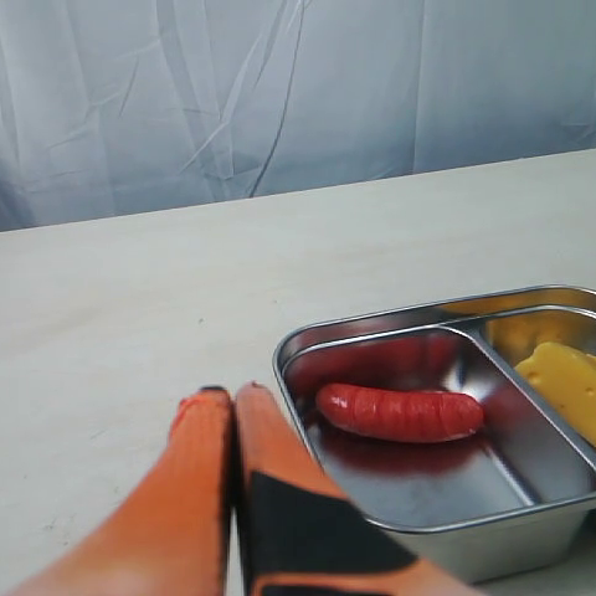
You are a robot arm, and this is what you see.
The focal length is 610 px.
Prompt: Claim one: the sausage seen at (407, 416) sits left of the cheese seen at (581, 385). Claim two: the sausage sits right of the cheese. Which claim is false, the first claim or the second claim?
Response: The second claim.

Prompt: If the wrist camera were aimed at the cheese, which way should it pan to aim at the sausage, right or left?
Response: Left.

